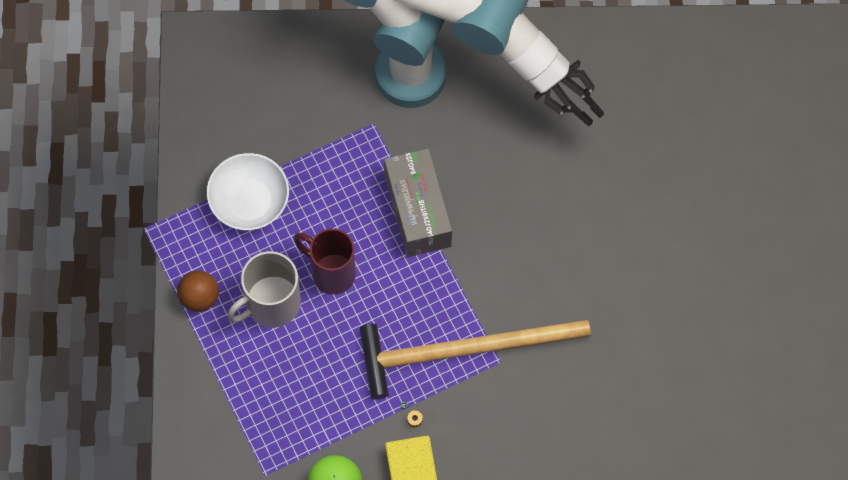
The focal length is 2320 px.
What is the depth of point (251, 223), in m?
3.509
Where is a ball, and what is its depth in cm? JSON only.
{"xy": [198, 291], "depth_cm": 341.8}
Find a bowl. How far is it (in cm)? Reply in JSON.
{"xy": [247, 191], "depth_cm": 353.3}
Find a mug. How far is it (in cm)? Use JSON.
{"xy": [330, 259], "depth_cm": 349.7}
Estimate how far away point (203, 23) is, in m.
3.631
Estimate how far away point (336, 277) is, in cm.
340.9
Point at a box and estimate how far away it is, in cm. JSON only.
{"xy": [417, 202], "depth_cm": 345.7}
